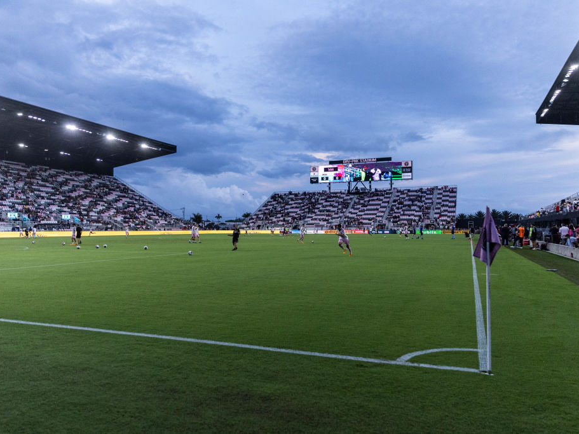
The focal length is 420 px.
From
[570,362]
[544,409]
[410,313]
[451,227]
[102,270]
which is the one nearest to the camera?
[544,409]

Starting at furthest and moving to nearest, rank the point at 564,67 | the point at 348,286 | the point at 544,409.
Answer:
the point at 564,67
the point at 348,286
the point at 544,409

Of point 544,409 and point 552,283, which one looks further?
point 552,283

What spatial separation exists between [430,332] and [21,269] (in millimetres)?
15377

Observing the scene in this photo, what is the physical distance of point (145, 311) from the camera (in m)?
8.19

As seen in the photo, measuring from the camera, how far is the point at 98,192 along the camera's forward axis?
73884mm

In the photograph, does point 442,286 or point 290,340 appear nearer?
point 290,340

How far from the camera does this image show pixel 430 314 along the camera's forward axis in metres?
8.09

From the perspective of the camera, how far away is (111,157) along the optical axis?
74379 millimetres

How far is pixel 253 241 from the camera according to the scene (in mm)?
42950

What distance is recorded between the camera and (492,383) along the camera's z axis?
14.9ft

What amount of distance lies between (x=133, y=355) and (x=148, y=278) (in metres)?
8.28

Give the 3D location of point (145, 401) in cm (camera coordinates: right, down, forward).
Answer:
(-137, 176, 401)

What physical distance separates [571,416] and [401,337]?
2714 mm

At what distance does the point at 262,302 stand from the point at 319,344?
135 inches

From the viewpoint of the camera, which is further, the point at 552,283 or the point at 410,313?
the point at 552,283

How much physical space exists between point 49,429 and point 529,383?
463cm

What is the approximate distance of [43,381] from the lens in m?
4.47

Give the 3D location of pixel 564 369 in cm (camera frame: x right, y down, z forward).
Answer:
(318, 176, 500)

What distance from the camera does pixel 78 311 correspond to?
8167 millimetres

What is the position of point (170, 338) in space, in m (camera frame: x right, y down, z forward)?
(-1.77, 1.80, 6.26)

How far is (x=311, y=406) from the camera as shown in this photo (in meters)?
3.94

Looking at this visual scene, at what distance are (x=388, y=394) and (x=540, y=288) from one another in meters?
9.38
